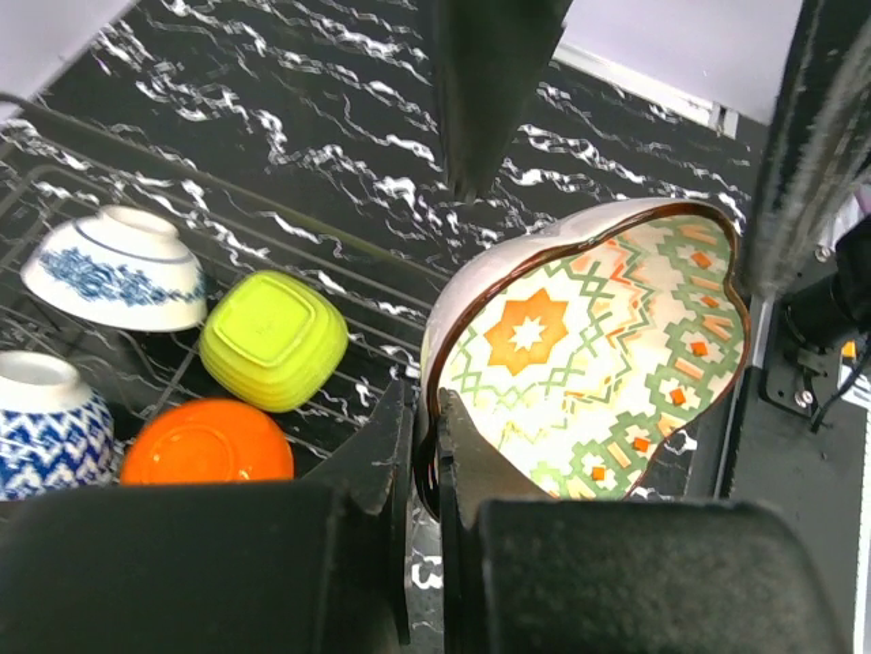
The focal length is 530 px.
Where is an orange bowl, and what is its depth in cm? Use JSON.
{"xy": [207, 442], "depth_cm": 34.4}
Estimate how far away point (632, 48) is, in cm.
67.0
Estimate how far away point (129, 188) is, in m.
0.484
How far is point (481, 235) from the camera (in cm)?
51.9
